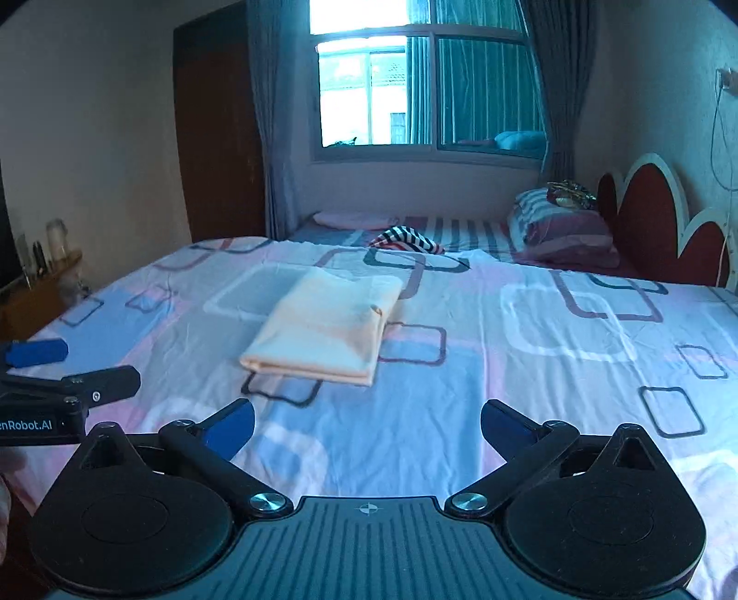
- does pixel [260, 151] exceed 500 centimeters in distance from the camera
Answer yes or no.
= no
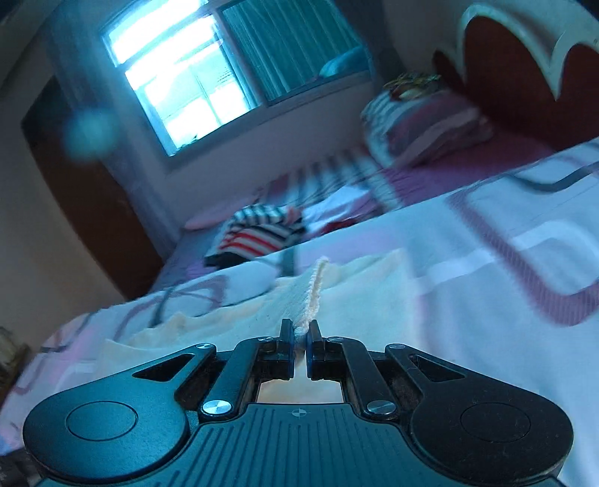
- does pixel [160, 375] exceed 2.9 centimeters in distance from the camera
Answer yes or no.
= yes
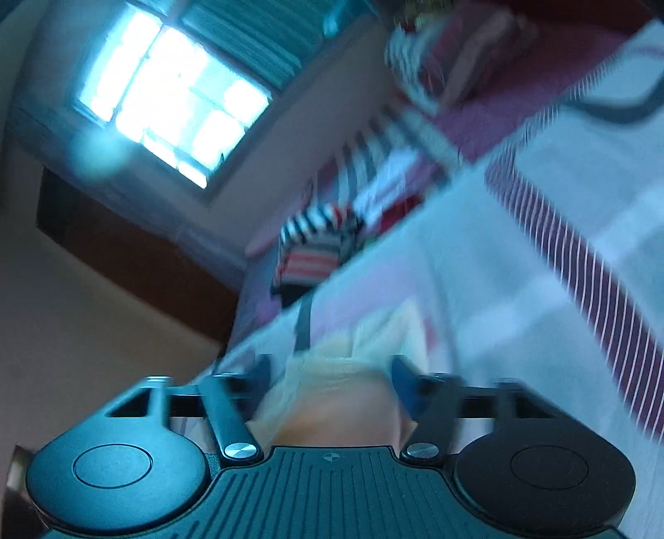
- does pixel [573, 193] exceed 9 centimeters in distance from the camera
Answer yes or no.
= yes
